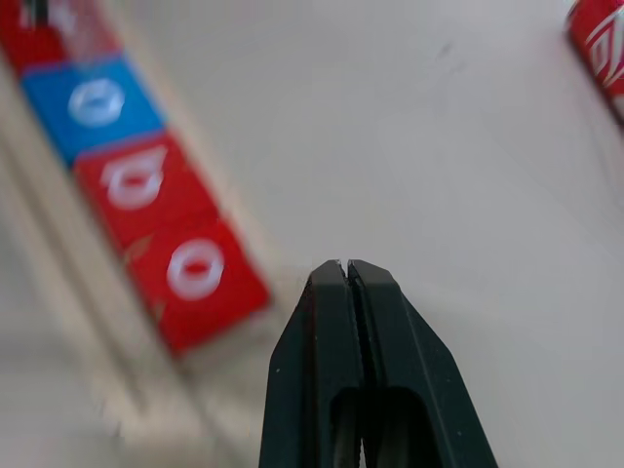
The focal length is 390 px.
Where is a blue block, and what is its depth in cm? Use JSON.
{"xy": [92, 106], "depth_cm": 11.4}
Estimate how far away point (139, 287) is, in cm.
10.1
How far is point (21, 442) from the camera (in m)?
0.084
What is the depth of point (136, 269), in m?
0.101
